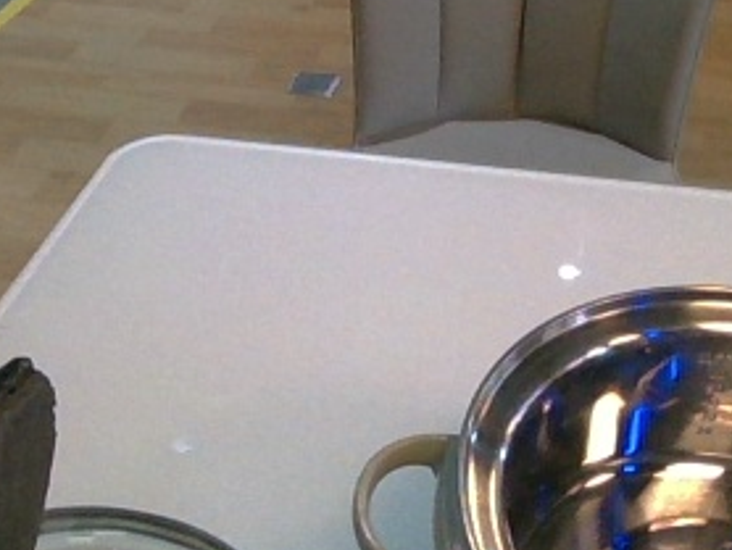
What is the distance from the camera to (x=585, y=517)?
464 mm

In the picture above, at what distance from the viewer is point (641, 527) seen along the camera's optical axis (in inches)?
18.63

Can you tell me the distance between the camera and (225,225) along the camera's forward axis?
30.52 inches

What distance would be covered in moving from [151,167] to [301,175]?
0.12 meters

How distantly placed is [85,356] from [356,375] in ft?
0.55

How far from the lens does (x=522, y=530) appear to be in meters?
0.44

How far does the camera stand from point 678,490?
0.47 meters

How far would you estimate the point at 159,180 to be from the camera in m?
0.82

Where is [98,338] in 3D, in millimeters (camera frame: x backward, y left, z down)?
(-675, 169, 39)

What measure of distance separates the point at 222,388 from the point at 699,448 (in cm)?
28.6

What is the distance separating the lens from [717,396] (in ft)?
1.53

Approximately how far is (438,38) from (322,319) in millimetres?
868

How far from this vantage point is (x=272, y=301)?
706mm

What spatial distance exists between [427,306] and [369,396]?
0.09m

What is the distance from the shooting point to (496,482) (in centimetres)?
39.0

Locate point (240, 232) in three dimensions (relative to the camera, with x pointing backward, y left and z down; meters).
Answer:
(-0.766, 0.091, -0.031)

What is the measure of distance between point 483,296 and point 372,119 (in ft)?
2.64

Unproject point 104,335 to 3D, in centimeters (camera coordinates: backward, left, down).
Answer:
(-67.7, 16.7, 3.8)
